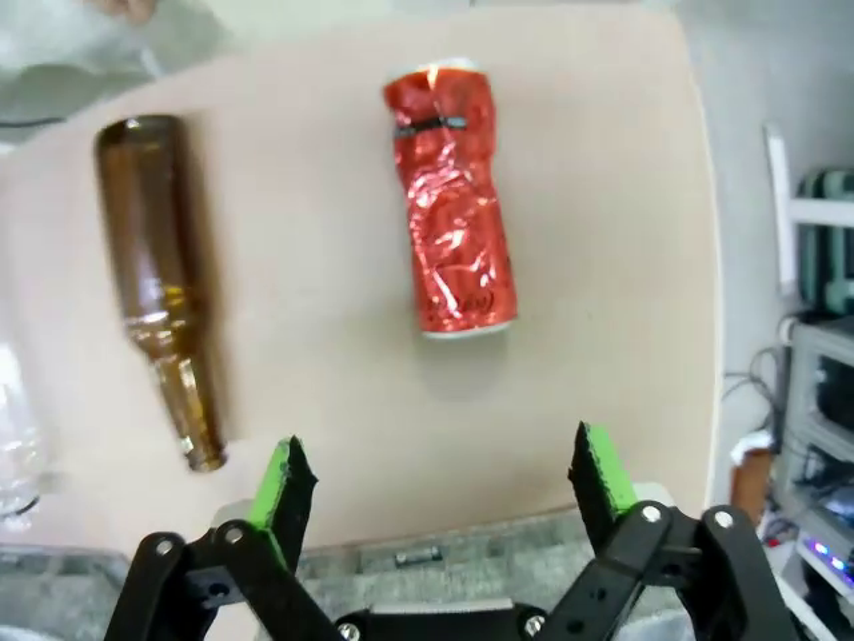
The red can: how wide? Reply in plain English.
It's about 4.0 cm across.

